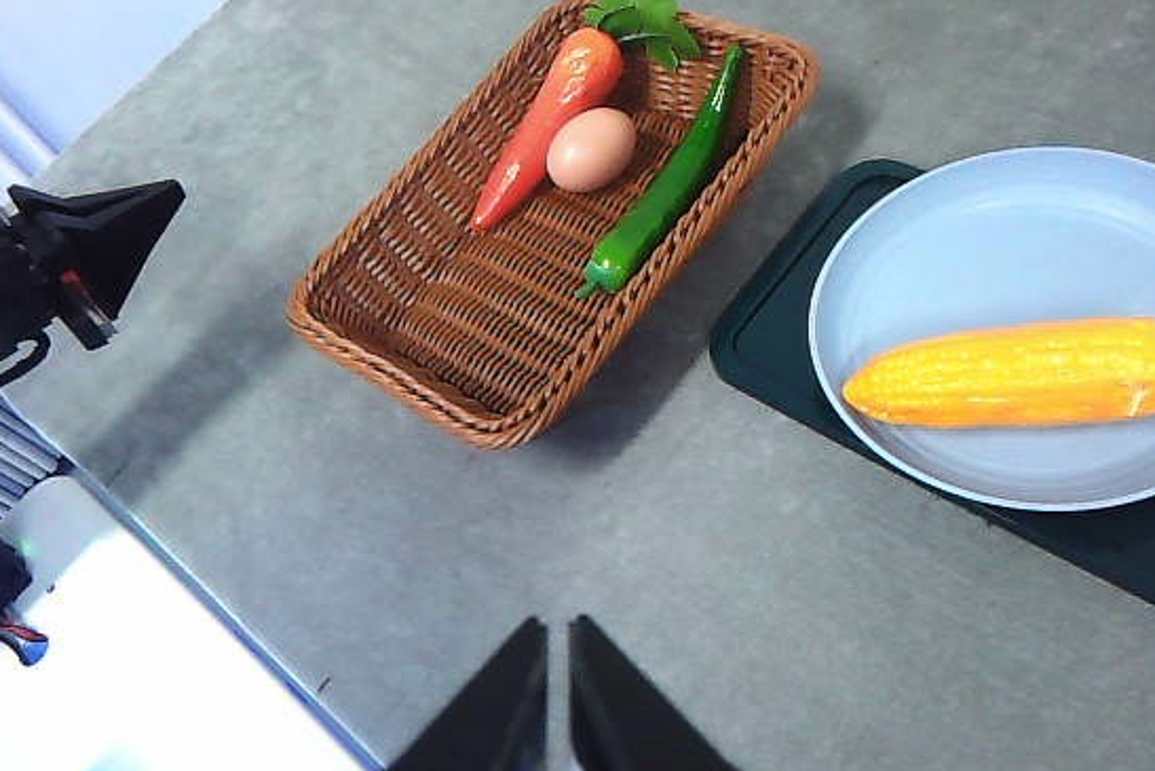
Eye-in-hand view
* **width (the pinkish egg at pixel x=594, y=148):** 5.0 centimetres
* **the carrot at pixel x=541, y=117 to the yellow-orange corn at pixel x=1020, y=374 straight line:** 30.6 centimetres
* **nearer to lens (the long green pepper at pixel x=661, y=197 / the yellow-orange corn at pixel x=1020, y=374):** The yellow-orange corn
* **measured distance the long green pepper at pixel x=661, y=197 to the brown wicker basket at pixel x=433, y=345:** 15.6 centimetres
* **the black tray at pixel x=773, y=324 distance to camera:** 50.3 centimetres
